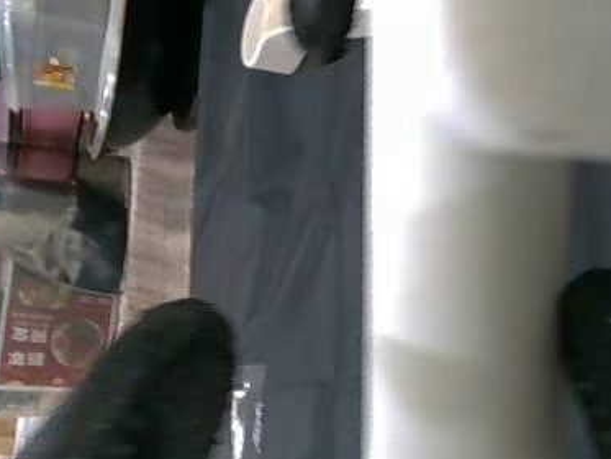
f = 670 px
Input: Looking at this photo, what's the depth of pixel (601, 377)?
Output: 3.1 inches
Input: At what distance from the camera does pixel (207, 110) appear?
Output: 26.9 inches
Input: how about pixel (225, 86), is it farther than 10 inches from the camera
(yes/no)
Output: yes
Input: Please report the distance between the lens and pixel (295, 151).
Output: 17.6 inches
